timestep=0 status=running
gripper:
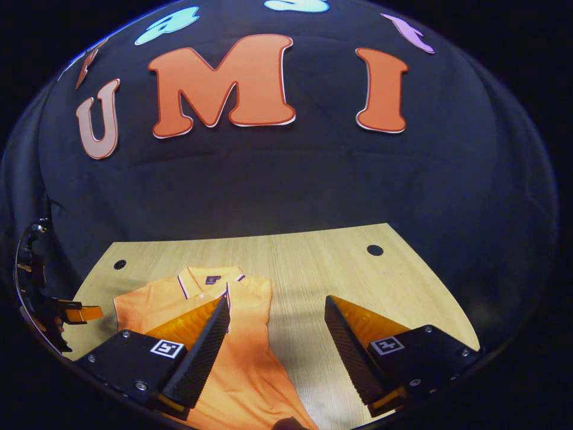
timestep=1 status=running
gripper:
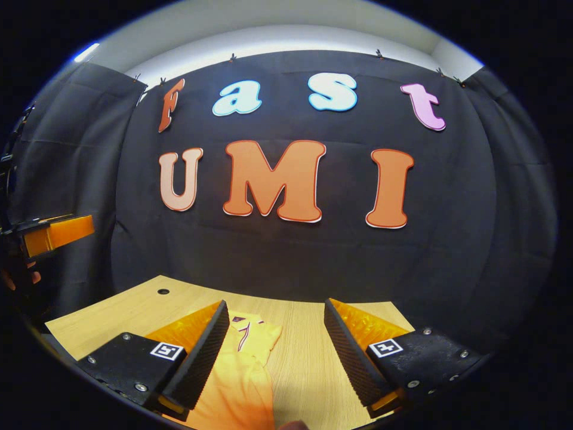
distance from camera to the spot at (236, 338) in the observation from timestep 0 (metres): 0.275
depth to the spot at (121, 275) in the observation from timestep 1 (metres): 0.655
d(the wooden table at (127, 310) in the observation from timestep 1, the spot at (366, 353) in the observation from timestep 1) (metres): 0.704
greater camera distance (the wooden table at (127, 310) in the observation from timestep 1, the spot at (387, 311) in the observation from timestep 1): spot at (387, 311) in the observation from timestep 1
